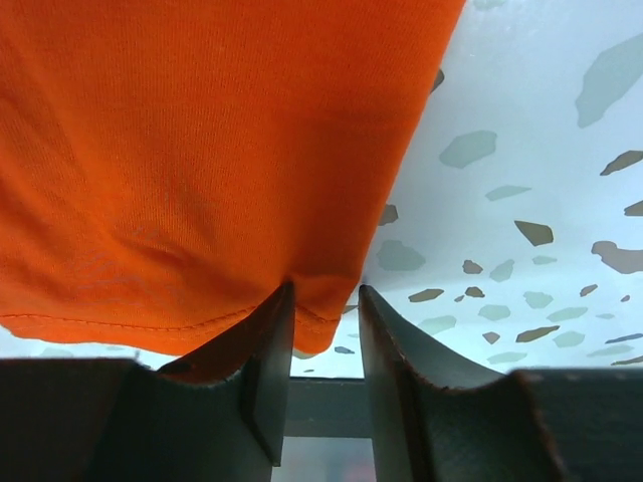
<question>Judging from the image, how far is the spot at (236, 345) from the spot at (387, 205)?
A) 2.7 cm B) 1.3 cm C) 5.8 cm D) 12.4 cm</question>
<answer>C</answer>
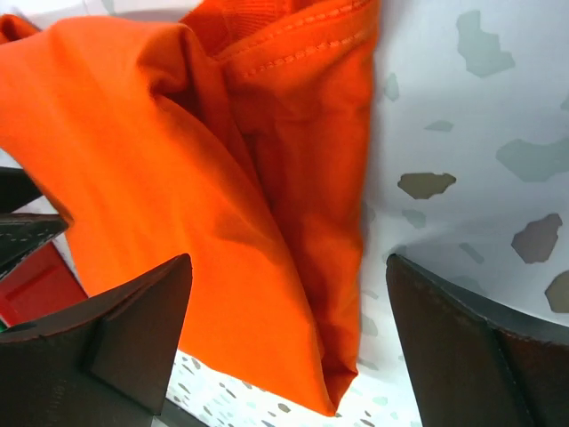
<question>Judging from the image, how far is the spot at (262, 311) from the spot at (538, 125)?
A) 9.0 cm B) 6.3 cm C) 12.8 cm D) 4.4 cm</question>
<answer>C</answer>
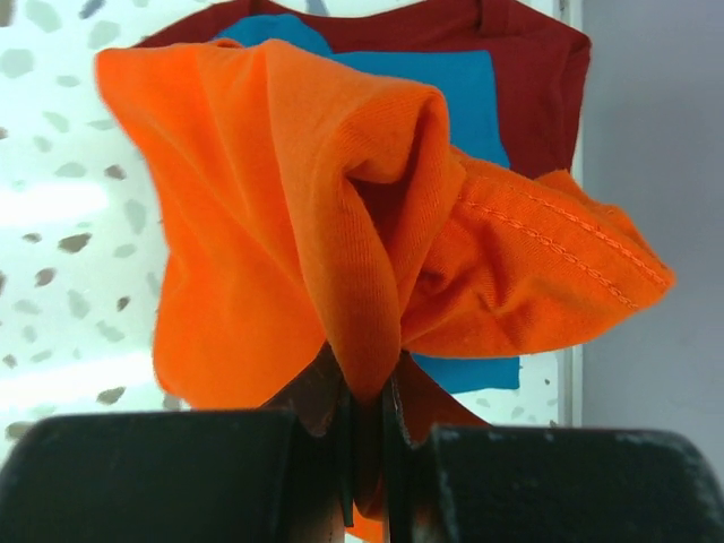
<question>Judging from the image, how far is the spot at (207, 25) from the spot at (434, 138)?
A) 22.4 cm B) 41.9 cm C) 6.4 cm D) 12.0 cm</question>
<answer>A</answer>
